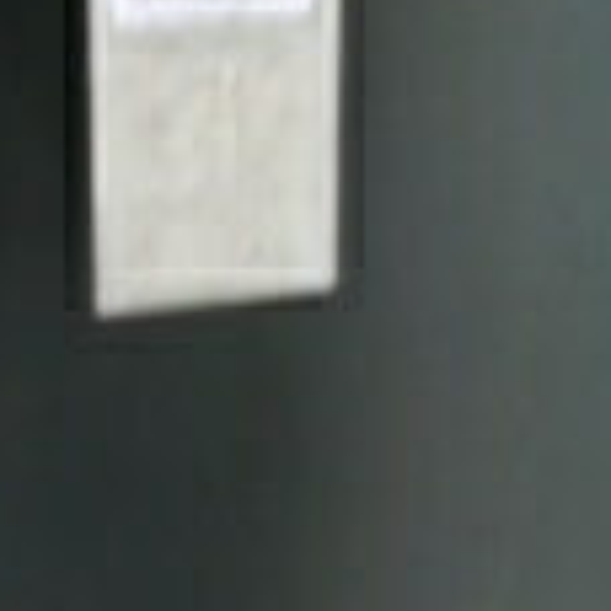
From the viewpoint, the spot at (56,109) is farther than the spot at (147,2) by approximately 28 mm.
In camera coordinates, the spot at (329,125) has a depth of 106 mm.
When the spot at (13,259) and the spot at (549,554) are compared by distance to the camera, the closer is the spot at (13,259).
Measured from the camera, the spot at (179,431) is 137 mm away.
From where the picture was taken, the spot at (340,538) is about 146 mm away.
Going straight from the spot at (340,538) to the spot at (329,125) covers 53 mm.
